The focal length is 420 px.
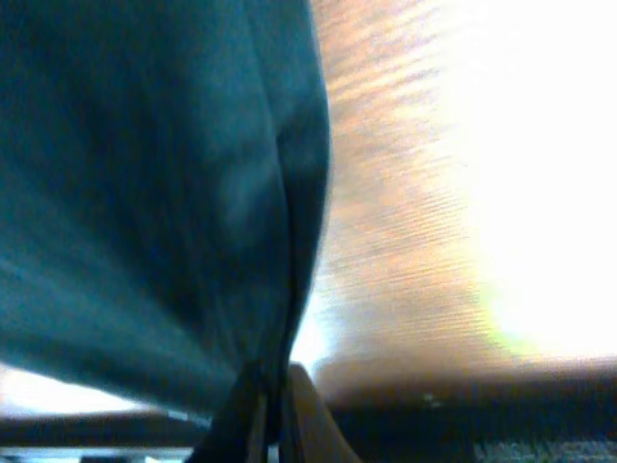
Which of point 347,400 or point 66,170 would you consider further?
point 347,400

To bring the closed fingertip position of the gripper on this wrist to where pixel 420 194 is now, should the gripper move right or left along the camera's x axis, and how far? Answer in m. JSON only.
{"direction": "right", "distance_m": 0.038}

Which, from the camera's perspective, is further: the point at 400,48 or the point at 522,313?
the point at 522,313

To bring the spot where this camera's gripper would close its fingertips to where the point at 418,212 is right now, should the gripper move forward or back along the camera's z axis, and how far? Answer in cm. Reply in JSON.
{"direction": "forward", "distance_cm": 2.3}

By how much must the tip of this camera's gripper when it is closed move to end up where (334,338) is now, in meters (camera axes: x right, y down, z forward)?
(0.019, 0.007, 0.070)

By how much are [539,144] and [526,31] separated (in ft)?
0.089

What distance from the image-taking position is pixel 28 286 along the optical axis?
15.0cm

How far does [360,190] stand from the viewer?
114mm

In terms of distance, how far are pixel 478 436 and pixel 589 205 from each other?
0.361 ft

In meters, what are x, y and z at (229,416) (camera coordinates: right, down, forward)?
(-0.013, 0.030, 0.066)

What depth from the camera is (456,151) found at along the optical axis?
103mm

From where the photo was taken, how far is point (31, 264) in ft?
0.461

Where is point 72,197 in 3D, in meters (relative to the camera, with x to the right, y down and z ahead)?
(-0.070, -0.010, 0.117)

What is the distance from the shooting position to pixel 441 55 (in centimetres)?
8.8

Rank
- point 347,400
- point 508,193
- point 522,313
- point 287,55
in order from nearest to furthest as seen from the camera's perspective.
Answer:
point 287,55 < point 508,193 < point 522,313 < point 347,400

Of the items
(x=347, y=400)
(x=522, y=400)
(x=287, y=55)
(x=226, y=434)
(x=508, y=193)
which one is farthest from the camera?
(x=347, y=400)

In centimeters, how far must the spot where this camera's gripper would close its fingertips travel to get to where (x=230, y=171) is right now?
5.3

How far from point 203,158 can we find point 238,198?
15mm

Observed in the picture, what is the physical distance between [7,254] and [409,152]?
0.454ft

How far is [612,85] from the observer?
8.9 cm

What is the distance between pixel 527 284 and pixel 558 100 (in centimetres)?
6.1

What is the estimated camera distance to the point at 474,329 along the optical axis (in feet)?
0.496

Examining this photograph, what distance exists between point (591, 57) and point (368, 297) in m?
0.089

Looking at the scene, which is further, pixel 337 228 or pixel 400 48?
pixel 337 228

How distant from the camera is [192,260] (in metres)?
0.131

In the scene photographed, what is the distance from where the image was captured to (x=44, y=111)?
0.319ft

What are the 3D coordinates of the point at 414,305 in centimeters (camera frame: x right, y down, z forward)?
(3.5, 2.5, 14.5)
